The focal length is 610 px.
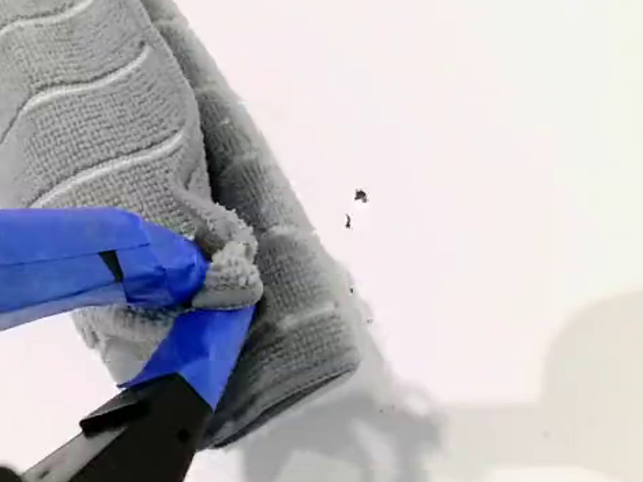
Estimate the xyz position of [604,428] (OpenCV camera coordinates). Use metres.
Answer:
(0.078, 0.052, 0.177)

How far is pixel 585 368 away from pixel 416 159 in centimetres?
7.5

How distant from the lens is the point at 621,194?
0.166m

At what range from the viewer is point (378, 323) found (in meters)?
0.195

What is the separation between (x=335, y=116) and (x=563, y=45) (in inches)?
2.66

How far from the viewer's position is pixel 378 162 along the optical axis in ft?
0.631

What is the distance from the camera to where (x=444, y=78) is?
0.182 m

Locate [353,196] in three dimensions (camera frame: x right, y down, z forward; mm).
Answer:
(10, -14, 195)

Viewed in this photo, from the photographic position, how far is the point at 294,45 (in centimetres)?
20.1

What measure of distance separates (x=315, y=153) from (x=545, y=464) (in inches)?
4.57

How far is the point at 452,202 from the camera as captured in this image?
18.5 cm

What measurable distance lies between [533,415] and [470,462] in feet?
0.081

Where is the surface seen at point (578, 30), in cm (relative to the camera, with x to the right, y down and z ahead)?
(6.7, -5.5, 16.4)

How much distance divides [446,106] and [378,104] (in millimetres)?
21

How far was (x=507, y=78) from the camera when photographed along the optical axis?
174 millimetres

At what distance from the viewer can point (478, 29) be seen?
6.90 inches

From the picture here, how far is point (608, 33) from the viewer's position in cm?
16.1

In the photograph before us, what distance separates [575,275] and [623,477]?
5.8 centimetres
